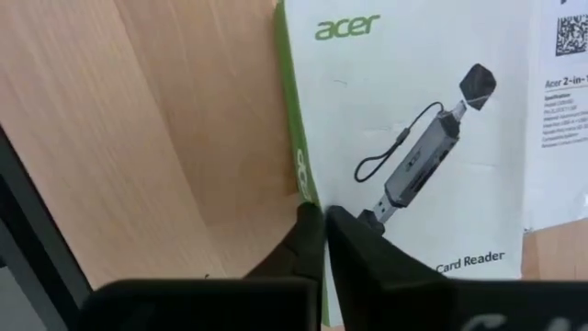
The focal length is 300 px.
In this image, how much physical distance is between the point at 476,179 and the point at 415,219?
26 mm

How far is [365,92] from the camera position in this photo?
0.315ft

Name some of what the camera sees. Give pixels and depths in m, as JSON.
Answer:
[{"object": "Acer packet", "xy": [423, 120], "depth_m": 0.101}]

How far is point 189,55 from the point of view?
0.095 metres

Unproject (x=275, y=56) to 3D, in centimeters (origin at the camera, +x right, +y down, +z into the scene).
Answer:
(-0.7, -3.6, 9.7)

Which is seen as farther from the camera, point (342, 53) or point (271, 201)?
point (271, 201)

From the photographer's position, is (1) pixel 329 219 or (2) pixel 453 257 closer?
(1) pixel 329 219

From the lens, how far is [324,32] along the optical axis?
8.9 centimetres

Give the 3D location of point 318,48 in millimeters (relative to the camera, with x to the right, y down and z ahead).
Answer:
(7, -36, 90)

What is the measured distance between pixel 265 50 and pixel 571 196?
0.134 m

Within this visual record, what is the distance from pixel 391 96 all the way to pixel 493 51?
0.037 metres

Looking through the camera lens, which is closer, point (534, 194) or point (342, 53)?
point (342, 53)

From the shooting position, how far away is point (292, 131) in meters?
0.103

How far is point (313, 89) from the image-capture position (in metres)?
0.094

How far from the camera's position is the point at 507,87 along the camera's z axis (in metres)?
0.100

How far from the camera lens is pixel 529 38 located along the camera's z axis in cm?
9.7

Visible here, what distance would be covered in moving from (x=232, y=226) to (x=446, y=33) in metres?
0.100

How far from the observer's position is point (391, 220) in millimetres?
109
